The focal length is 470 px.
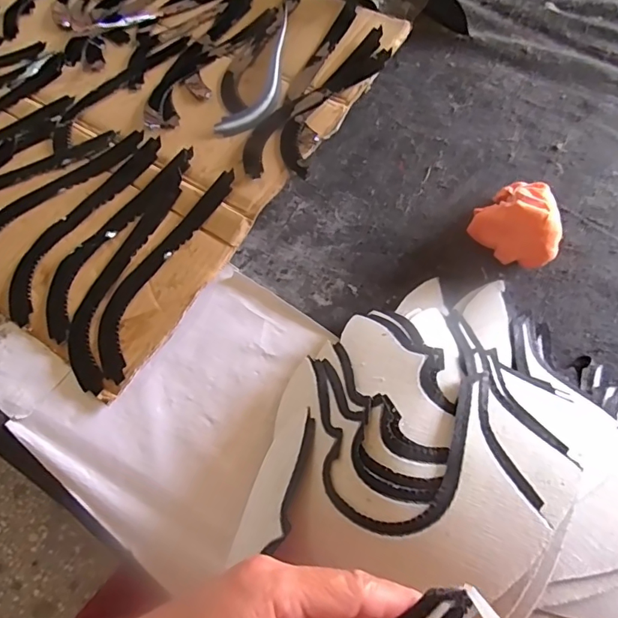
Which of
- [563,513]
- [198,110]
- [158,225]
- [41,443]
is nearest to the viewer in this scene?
[563,513]

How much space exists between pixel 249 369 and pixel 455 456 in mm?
170

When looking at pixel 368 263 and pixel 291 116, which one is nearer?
pixel 368 263

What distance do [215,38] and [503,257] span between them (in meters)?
0.40

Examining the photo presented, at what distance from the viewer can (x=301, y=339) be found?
1.225 ft

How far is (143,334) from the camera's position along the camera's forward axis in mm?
385

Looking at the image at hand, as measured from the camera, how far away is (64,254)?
16.55 inches

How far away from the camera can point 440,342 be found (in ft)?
1.07

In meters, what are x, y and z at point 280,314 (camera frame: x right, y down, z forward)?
(-0.024, 0.005, 0.387)

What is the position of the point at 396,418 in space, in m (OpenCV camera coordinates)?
(0.052, 0.066, 0.284)

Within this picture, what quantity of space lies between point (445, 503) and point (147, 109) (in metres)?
0.45

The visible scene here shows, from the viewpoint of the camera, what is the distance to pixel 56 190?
0.45 metres

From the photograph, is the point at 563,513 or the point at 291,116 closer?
the point at 563,513

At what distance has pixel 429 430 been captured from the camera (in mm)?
284

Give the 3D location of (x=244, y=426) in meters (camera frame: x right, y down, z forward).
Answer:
(-0.048, 0.088, 0.353)

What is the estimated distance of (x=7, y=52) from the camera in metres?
0.53

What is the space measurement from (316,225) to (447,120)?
17.6 centimetres

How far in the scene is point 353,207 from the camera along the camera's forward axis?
42.8 centimetres

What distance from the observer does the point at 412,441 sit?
0.917ft

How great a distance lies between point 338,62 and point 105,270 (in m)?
0.32

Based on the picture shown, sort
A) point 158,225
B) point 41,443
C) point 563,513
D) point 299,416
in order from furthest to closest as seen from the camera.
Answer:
point 158,225, point 41,443, point 299,416, point 563,513

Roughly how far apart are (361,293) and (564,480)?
0.644 feet

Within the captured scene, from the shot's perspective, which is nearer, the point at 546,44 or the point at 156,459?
the point at 156,459
